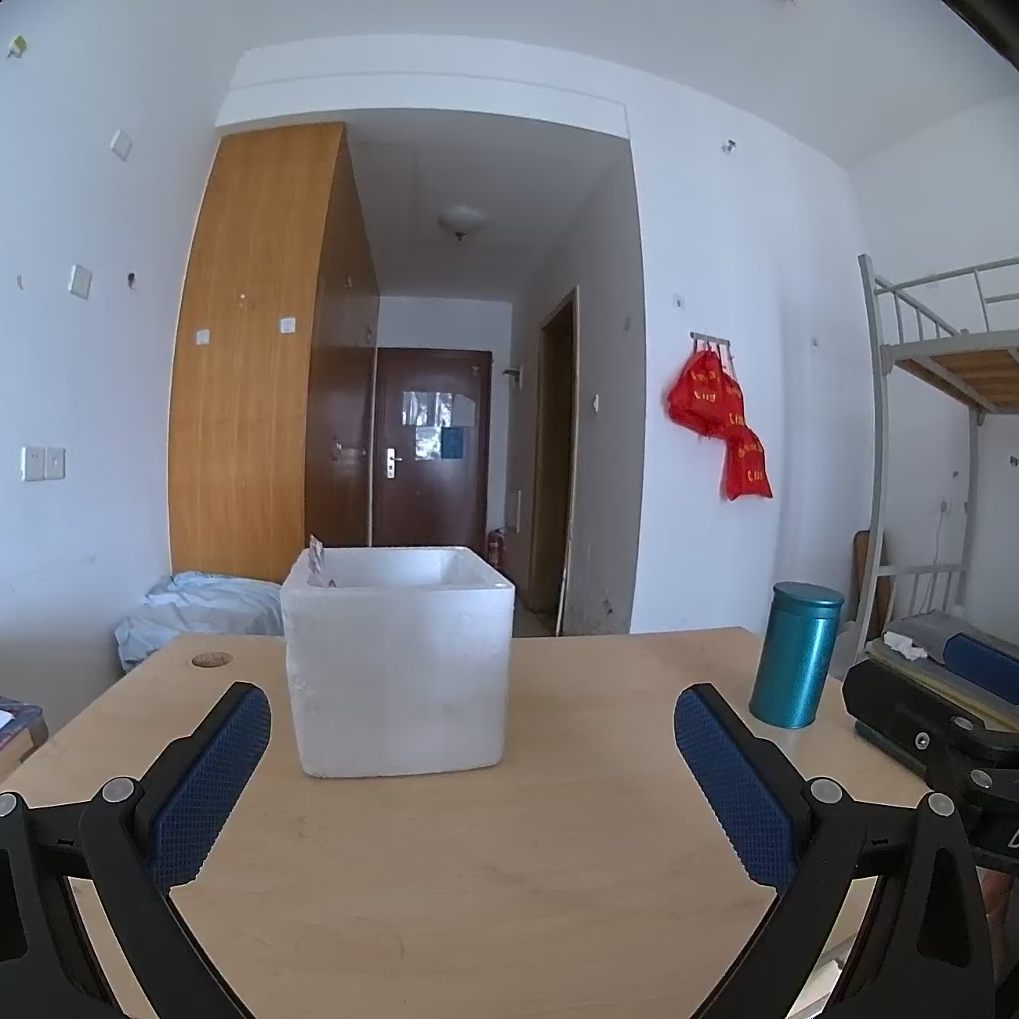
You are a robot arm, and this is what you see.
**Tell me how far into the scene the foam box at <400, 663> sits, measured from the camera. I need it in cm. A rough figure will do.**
34 centimetres.

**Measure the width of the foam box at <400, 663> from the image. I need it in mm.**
168 millimetres.

